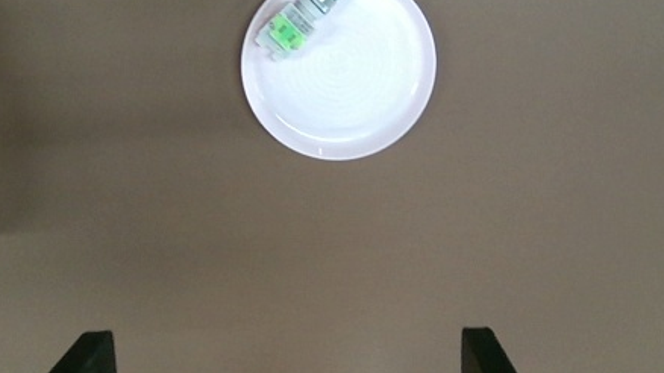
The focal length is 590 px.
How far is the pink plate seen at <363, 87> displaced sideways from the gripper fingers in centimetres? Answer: right: 4.9 centimetres
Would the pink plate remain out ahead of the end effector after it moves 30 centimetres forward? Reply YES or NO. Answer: YES
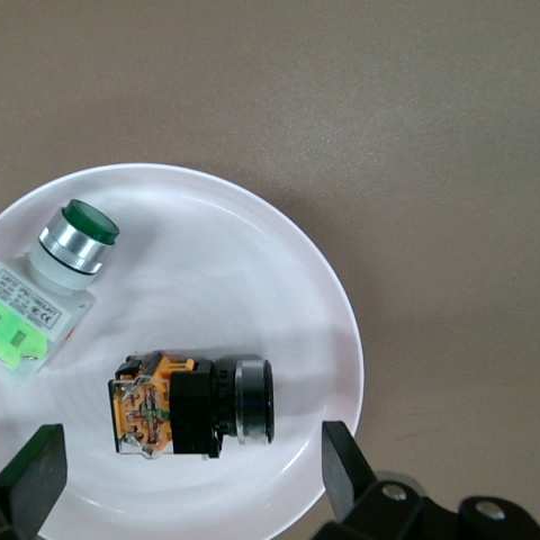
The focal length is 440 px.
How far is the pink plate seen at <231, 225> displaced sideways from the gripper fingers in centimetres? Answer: right: 1.5 centimetres
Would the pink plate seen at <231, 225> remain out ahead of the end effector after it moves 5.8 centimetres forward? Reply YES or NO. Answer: NO
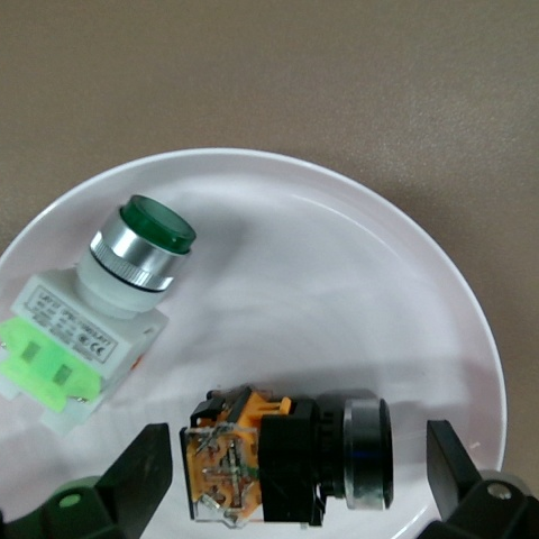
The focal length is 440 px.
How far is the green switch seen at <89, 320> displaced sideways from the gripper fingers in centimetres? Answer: left: 6.1 centimetres
